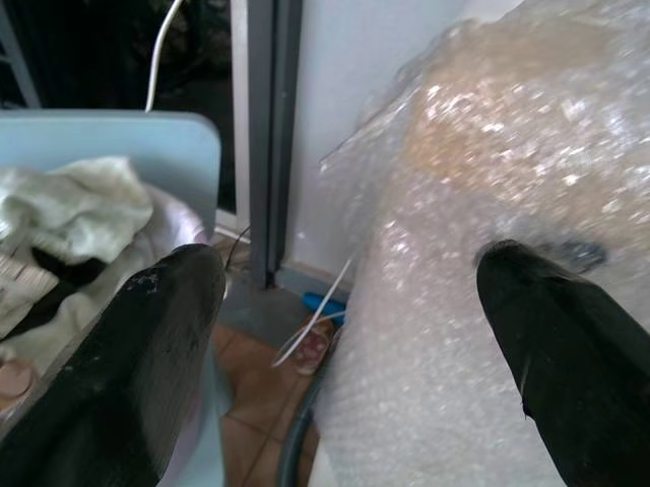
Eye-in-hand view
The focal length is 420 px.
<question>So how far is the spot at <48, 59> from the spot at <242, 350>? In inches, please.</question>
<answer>33.8</answer>
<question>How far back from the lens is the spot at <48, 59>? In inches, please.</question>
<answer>39.5</answer>
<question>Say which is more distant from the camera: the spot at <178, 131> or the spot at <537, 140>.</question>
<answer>spot at <178, 131></answer>
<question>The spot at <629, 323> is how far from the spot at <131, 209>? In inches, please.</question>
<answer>15.8</answer>
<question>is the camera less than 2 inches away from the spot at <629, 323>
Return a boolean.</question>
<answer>False</answer>
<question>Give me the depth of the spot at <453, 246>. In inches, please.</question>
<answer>8.4</answer>
